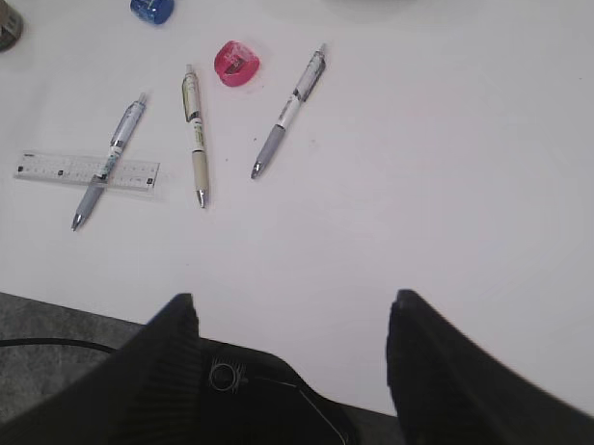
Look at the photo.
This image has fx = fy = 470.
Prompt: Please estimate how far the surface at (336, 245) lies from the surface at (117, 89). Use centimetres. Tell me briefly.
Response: Estimated: 27.7 cm.

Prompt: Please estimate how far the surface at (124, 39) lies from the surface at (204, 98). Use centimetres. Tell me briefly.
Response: Estimated: 11.8 cm.

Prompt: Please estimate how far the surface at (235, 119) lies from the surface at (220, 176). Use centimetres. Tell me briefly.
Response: Estimated: 5.9 cm.

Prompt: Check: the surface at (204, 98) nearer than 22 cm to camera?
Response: No

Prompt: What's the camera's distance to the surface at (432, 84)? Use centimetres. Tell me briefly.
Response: It's about 43.2 cm away.

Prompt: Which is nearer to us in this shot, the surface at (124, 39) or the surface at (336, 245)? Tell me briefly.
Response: the surface at (336, 245)

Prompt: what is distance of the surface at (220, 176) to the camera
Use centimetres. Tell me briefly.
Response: I'd say 44.4 cm.

